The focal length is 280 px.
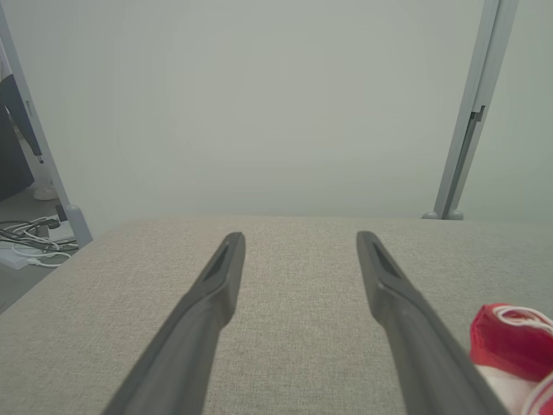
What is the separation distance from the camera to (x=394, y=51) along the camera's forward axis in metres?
0.561

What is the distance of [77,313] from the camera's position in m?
0.276

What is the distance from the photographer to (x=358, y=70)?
1.910 feet

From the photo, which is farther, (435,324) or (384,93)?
(384,93)

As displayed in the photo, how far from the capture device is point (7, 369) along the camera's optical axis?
22.5cm

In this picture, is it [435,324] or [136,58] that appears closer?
[435,324]

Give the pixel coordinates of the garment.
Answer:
(519, 340)

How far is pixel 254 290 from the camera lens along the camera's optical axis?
27.9 cm

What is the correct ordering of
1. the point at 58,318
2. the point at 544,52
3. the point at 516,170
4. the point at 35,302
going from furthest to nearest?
the point at 516,170
the point at 544,52
the point at 35,302
the point at 58,318

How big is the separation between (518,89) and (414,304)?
2.473ft

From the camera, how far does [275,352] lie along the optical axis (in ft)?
0.703

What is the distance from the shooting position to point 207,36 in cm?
59.0

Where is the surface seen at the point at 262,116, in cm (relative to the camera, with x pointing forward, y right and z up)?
(64.1, -2.8, 20.3)

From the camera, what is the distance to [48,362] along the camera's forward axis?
227 mm

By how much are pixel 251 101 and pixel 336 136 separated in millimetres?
204

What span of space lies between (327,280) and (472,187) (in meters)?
0.596

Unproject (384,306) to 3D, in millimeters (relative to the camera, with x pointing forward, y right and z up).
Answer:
(76, 31, -28)

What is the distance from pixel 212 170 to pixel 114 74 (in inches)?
11.01
